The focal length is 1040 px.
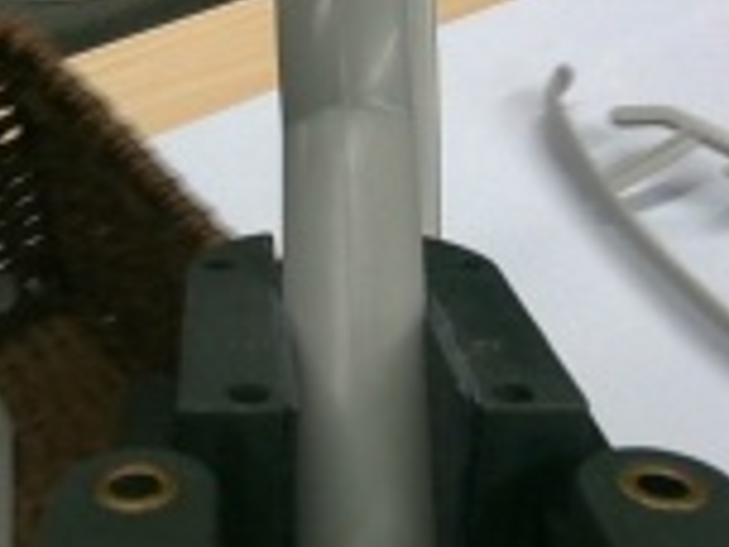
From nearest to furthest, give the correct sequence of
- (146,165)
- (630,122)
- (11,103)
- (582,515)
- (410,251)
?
(582,515)
(410,251)
(146,165)
(11,103)
(630,122)

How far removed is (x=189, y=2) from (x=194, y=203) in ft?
4.785

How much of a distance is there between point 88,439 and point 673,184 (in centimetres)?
28.9

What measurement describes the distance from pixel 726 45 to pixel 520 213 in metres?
0.187

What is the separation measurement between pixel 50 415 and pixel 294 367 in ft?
0.939

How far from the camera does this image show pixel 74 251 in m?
0.356

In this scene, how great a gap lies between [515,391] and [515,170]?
0.407 m

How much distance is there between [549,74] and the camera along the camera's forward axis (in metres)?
0.535

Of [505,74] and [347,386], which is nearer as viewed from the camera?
[347,386]

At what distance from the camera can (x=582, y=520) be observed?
0.239 ft

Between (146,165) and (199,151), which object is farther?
(199,151)

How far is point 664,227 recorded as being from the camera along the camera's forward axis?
0.472 m

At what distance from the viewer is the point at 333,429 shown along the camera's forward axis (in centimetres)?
9.0

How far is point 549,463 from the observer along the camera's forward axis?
80 mm

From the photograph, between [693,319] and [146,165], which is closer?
[146,165]

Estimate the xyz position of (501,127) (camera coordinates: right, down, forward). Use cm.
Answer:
(6.3, -7.0, 50.2)

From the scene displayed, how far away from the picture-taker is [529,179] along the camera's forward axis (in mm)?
480

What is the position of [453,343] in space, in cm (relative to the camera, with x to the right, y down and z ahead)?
(0.7, 0.6, 8.9)

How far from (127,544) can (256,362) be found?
2.3 centimetres

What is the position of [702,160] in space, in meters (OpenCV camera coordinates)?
(0.156, -0.053, 0.505)

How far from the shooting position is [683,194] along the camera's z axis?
48.8 cm

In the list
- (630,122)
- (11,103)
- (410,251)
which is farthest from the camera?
(630,122)

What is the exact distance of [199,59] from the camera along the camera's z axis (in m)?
0.535
